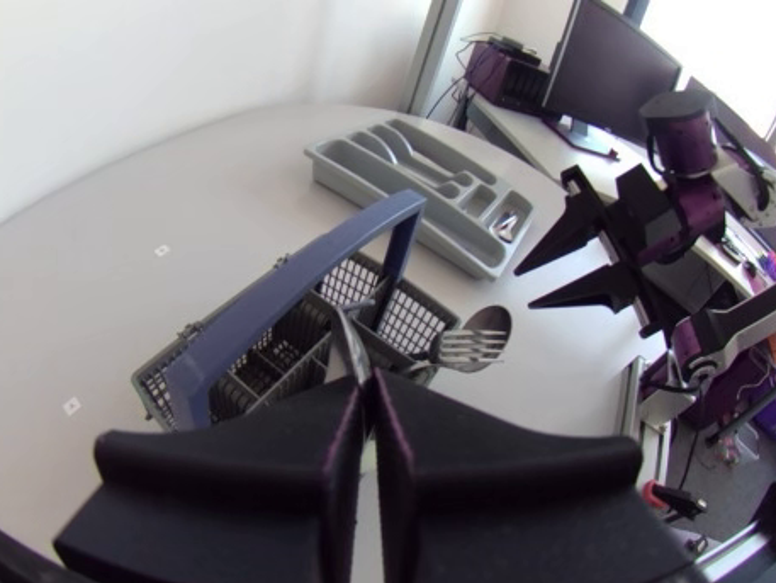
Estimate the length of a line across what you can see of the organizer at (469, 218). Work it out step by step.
Actual size ≈ 34.9 cm
Opposite edges: (340, 137), (516, 244)
Size in the image = √((516 − 340)² + (244 − 137)²) = 206 px
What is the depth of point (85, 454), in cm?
25.6
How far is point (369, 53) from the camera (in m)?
1.046
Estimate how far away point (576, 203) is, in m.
0.286
